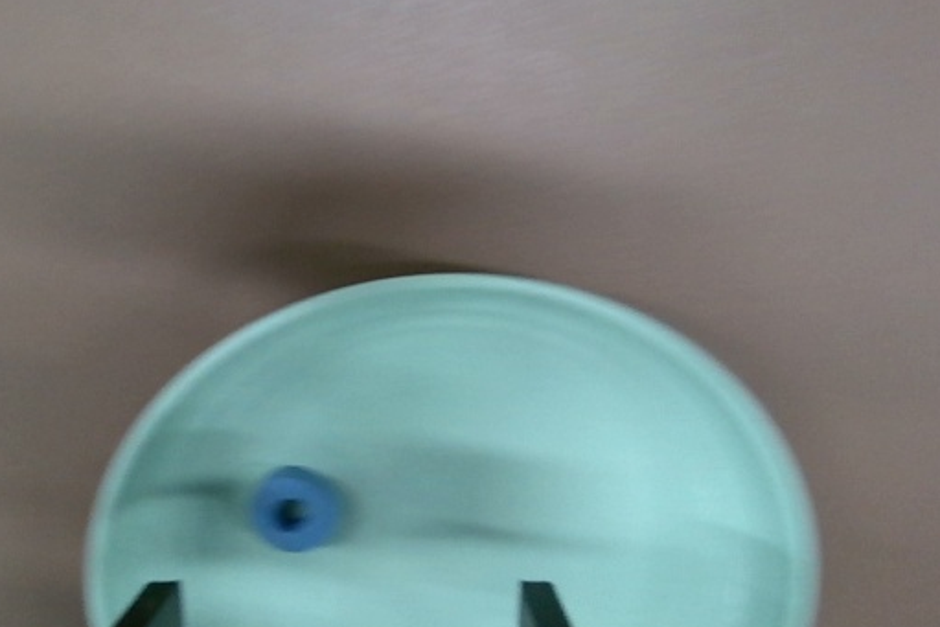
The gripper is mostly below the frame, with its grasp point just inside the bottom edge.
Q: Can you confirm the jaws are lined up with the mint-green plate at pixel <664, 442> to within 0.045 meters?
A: no
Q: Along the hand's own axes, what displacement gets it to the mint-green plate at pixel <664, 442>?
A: right by 0.086 meters, up by 0.030 meters, forward by 0.039 meters
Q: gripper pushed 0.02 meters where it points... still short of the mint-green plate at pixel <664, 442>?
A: yes
